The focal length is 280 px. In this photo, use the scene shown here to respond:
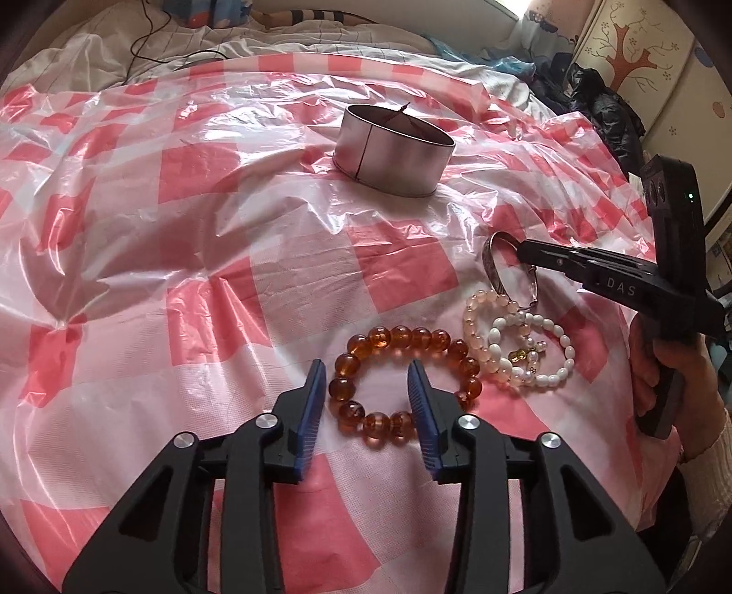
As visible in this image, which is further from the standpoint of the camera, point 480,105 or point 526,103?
point 526,103

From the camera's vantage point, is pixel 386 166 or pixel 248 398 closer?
pixel 248 398

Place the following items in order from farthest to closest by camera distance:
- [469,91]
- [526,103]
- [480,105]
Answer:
[526,103], [480,105], [469,91]

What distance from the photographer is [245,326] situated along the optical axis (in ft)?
0.402

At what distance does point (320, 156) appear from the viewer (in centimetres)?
21.7

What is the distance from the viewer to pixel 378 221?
0.172 metres

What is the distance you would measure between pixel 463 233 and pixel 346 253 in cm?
9.0

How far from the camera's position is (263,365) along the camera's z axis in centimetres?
11.1

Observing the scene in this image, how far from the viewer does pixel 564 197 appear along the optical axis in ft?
0.993

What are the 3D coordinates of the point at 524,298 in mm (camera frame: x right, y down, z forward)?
(116, 0, 181)

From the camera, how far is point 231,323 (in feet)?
0.402

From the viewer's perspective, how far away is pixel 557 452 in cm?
5.6

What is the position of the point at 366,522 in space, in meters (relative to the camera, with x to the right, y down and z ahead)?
(0.001, 0.080, 0.077)

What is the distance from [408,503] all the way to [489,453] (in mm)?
47

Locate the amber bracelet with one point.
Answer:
(403, 338)

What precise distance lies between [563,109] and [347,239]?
114.1 centimetres

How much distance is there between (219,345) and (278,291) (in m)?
0.041

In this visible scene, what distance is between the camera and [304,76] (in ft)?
0.968
